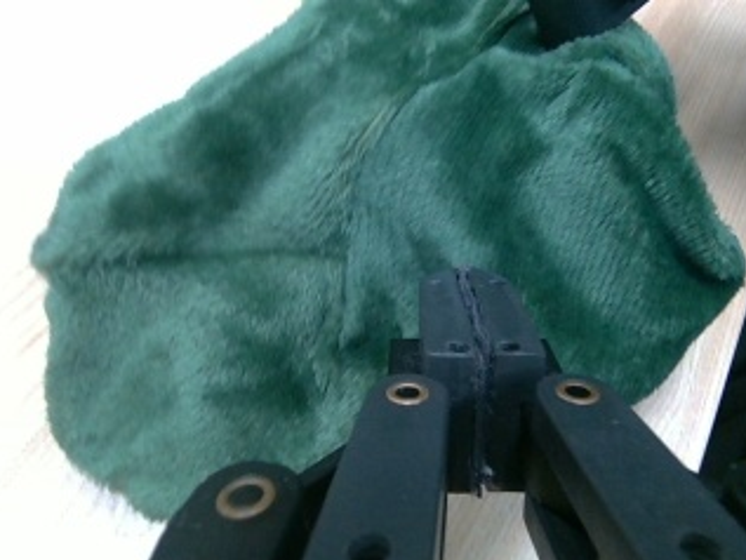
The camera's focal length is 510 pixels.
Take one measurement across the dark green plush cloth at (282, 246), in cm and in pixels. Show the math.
True span ~ 14.6 cm
Endpoints: (48, 305), (685, 147)
Span in the image = sqrt((685 - 48)**2 + (305 - 147)**2) = 656 px
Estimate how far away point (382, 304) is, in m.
0.101
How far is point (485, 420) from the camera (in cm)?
7.6
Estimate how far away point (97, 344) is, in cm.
11.5
